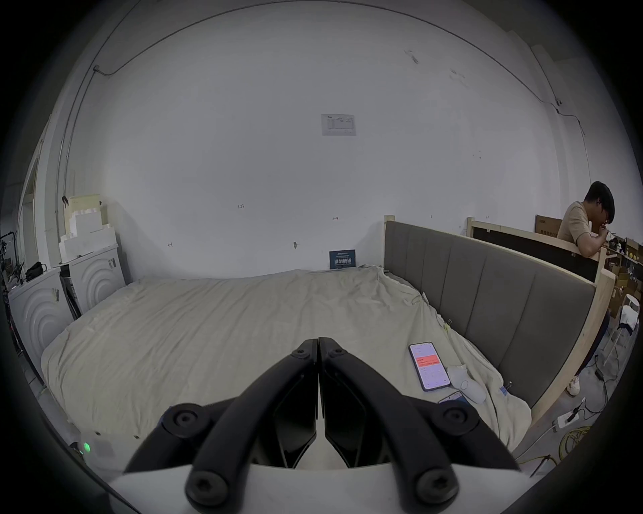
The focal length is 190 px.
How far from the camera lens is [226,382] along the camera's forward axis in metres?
0.394

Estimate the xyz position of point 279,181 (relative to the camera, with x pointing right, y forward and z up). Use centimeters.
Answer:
(-26.6, 112.1, 47.8)

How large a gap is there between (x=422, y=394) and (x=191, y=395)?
0.571m

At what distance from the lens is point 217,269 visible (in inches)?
48.02

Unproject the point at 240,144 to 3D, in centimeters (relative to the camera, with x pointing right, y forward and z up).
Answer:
(-53.0, 102.6, 73.5)

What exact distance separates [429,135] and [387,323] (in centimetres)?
138.6

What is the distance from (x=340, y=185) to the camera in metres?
1.160

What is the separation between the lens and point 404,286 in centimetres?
79.6

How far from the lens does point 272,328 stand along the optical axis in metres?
0.636

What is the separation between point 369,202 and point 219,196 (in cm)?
100.3

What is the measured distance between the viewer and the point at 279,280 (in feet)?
3.549

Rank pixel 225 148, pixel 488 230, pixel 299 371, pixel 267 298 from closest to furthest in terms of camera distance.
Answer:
pixel 299 371, pixel 267 298, pixel 225 148, pixel 488 230

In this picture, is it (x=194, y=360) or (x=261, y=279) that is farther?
(x=261, y=279)

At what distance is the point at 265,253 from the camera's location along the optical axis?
122.6 cm

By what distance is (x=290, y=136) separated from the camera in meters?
1.047

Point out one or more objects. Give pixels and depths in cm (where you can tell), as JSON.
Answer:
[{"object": "person", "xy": [584, 226]}, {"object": "lit phone", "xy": [429, 366], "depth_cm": 39.6}]

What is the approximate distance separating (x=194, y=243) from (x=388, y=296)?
1284 mm

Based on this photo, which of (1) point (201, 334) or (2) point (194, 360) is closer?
(2) point (194, 360)
